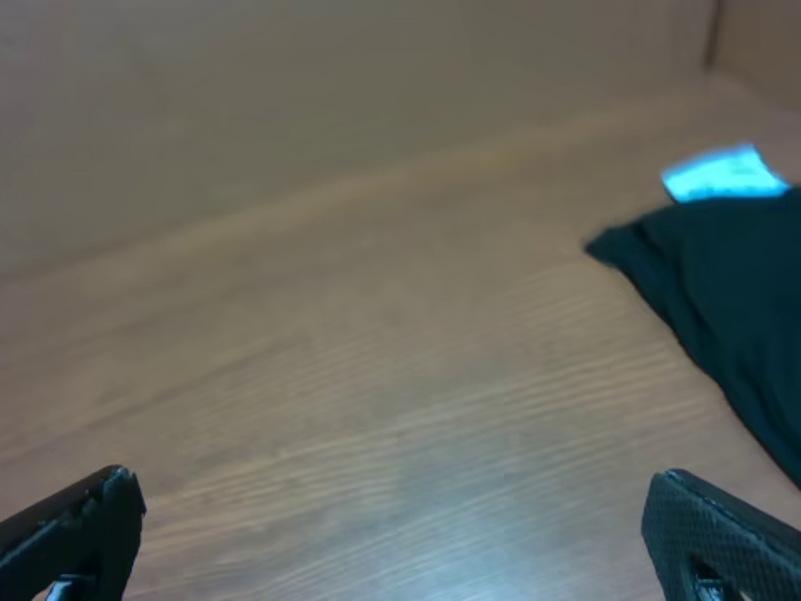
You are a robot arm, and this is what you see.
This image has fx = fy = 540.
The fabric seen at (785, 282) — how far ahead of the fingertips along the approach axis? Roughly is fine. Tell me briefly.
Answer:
0.30 m.
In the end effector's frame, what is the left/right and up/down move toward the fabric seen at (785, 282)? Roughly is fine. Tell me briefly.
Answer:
Go 0.29 m to the right and 0.08 m down.
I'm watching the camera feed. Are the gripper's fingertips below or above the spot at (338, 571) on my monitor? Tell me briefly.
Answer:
In the image, the gripper's fingertips are above the spot at (338, 571).
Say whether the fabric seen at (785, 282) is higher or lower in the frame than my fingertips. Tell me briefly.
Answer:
The fabric seen at (785, 282) is higher in the frame.
